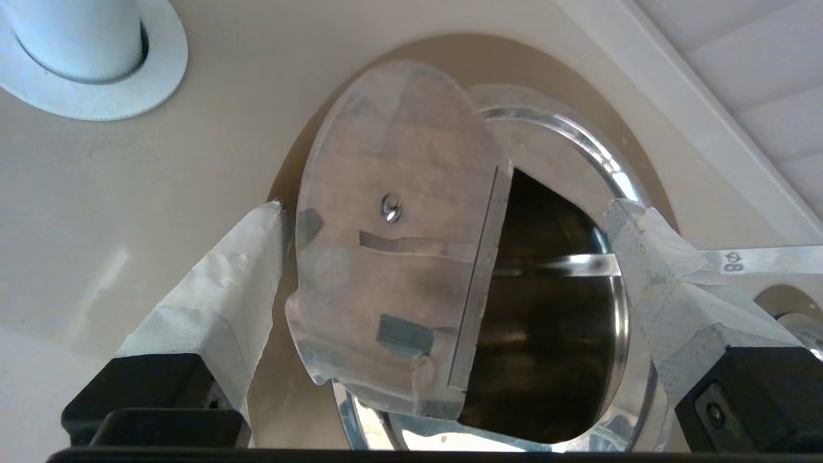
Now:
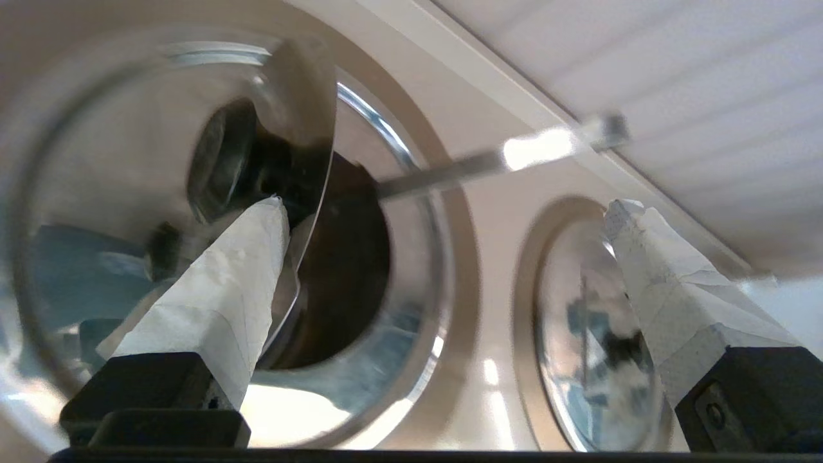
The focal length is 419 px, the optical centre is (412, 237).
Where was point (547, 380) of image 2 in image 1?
out of view
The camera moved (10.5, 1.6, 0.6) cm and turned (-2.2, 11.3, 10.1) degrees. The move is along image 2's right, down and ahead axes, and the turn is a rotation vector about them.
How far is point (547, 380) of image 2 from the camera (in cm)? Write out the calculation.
In image 1: out of view, so can't triangulate
Depth by eye ≈ 35.3 cm
